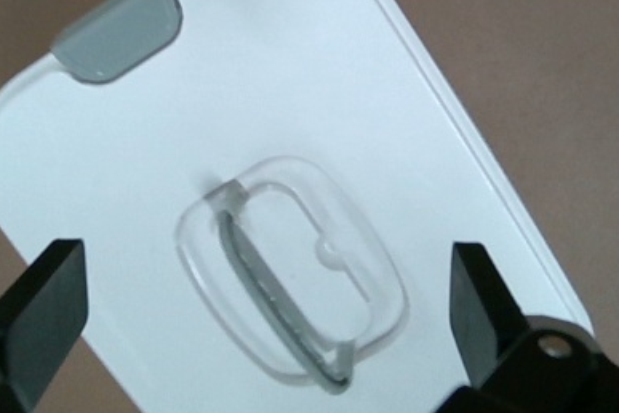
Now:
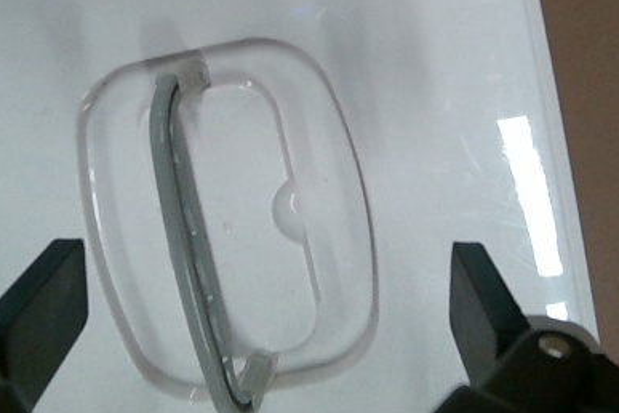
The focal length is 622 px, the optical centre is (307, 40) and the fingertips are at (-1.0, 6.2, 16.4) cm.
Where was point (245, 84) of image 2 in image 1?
[269, 189]
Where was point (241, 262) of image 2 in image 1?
[309, 294]
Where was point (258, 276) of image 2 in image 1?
[323, 299]
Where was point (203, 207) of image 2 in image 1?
[273, 271]
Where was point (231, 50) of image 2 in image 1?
[253, 170]
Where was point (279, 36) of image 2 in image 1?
[279, 152]
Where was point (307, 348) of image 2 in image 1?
[371, 330]
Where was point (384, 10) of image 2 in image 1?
[340, 114]
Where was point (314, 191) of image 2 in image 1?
[339, 235]
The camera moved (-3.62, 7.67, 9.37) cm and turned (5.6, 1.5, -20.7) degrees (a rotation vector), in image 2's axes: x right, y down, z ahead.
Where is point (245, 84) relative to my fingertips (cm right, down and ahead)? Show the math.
Same point in image 1: (269, 189)
Lens distortion: small
Corrected for the turn = (269, 189) rotated by (-5.6, -1.5, 20.7) degrees = (189, 227)
Parallax in y = 227 - 84 = 143 px
Pixels from centre = 227 - 40 = 187 px
Depth = (focal length × move down - pixels from centre × move ahead) / parallax = (622 × 7.67 - 187 × 9.37) / 143 = (4770.74 - 1752.19) / 143 = 3018.55 / 143 = 21.1 cm
Right of the camera = (x - centre x) × depth / focal length = (245 - 307) × 21.1 / 622 = -2.1 cm
Down from the camera = (y - centre y) × depth / focal length = (84 - 40) × 21.1 / 622 = 1.5 cm
From the fingertips = (right, down, depth) - fingertips = (-2.1, 1.5, 21.1) - (-1.0, 6.2, 16.4) = (-1.1, -4.7, 4.7) cm
Would the fingertips close on that exact spot? no
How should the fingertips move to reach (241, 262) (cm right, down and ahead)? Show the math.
Same point in image 1: (309, 294)
Lens distortion: small
Corrected for the turn = (309, 294) rotated by (-5.6, -1.5, 20.7) degrees = (187, 348)
Parallax in y = 348 - 262 = 86 px
Pixels from centre = 348 - 40 = 308 px
Depth = (focal length × move down - pixels from centre × move ahead) / parallax = (622 × 7.67 - 308 × 9.37) / 86 = (4770.74 - 2885.96) / 86 = 1884.78 / 86 = 21.9 cm
Right of the camera = (x - centre x) × depth / focal length = (241 - 307) × 21.9 / 622 = -2.3 cm
Down from the camera = (y - centre y) × depth / focal length = (262 - 40) × 21.9 / 622 = 7.8 cm
From the fingertips = (right, down, depth) - fingertips = (-2.3, 7.8, 21.9) - (-1.0, 6.2, 16.4) = (-1.3, 1.6, 5.5) cm
Would the fingertips close on that exact spot? no
